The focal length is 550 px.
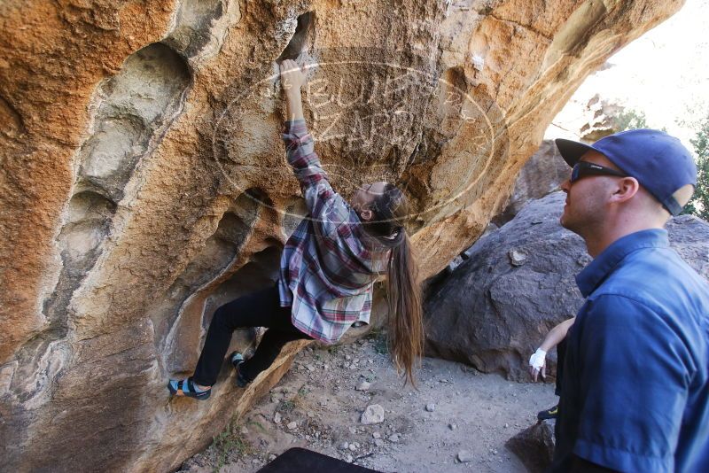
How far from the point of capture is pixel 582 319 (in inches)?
39.9

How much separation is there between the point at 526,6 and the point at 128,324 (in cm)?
217

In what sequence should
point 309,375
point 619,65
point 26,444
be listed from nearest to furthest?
point 26,444, point 309,375, point 619,65

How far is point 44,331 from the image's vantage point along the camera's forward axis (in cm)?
197

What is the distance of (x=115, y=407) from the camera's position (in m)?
2.31

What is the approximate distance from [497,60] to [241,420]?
2532 mm

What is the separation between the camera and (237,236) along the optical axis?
2.44m

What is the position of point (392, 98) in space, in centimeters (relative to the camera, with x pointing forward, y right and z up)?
(227, 16, 57)

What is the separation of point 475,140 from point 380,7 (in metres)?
1.01

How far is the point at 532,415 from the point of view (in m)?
3.64

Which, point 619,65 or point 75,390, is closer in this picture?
point 75,390

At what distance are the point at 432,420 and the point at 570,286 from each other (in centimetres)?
139

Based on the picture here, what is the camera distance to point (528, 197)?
684cm

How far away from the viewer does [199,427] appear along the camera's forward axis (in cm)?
289

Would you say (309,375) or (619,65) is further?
(619,65)

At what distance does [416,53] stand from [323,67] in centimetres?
39

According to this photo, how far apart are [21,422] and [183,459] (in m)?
1.16

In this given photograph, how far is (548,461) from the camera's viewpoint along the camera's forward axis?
9.63 ft

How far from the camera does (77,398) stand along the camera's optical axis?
7.00ft

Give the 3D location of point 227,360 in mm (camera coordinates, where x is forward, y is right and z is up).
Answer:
(2746, -638, -625)

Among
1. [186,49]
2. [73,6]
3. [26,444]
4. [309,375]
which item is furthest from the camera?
[309,375]

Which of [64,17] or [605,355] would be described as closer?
[605,355]

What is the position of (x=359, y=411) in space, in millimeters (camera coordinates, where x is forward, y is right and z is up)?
(3678, 33, -1176)
